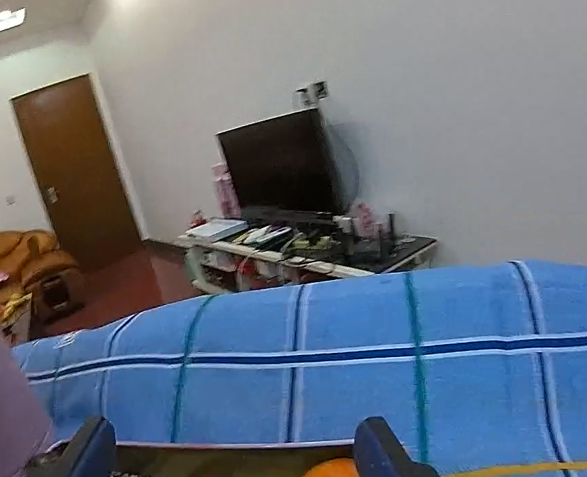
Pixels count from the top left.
the spot at [383, 181] distance from viewpoint = 1.62 m
camera-to-brown door distance = 3.86 m
